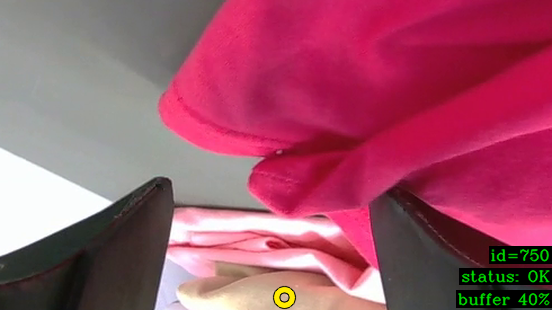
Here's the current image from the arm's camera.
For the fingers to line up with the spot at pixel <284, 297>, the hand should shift 0.9 centimetres right.
